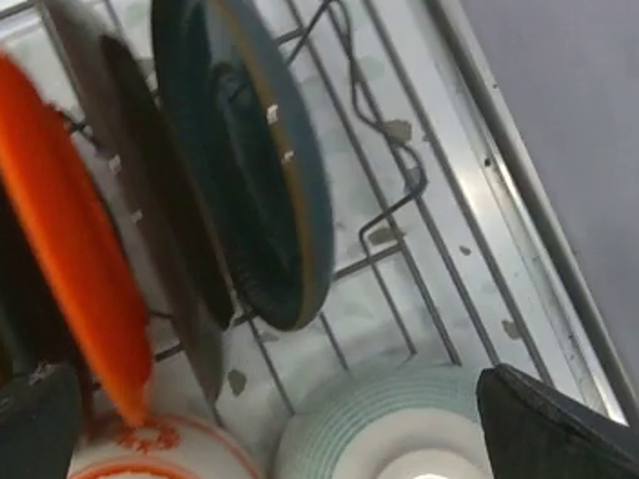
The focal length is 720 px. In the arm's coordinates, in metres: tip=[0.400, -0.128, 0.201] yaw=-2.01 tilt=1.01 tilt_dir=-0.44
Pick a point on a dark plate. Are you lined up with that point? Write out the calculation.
Dark plate: at (127, 122)
Spot straight below the gripper: (275, 385)
Offset right in the picture: about -0.040 m
Offset up in the picture: about 0.068 m
Picture right, in the arm's axes = (cos(yaw), sin(yaw)) = (cos(-2.01), sin(-2.01)) = (-0.425, -0.905)
Picture up, in the arm's axes = (-sin(yaw), cos(yaw)) = (0.905, -0.425)
Move = offset right * picture right + offset up * picture up = -0.040 * (-0.425, -0.905) + 0.068 * (0.905, -0.425) = (0.079, 0.007) m
Target = tip + move = (0.400, -0.128) + (0.079, 0.007) = (0.479, -0.121) m
Distance to move = sqrt(0.079^2 + 0.007^2) = 0.079 m
Lined up (within 0.02 m)? 0.079 >= 0.02, so no
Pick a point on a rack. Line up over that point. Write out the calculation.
Rack: at (438, 265)
Spot straight below the gripper: (275, 385)
Offset right in the picture: about 0.077 m
Offset up in the picture: about 0.056 m
Picture right, in the arm's axes = (cos(yaw), sin(yaw)) = (cos(-2.01), sin(-2.01)) = (-0.425, -0.905)
Picture up, in the arm's axes = (-sin(yaw), cos(yaw)) = (0.905, -0.425)
Move = offset right * picture right + offset up * picture up = 0.077 * (-0.425, -0.905) + 0.056 * (0.905, -0.425) = (0.018, -0.093) m
Target = tip + move = (0.400, -0.128) + (0.018, -0.093) = (0.418, -0.221) m
Distance to move = sqrt(0.018^2 + (-0.093)^2) = 0.095 m
Lined up already (within 0.02 m)? 0.095 >= 0.02, so no
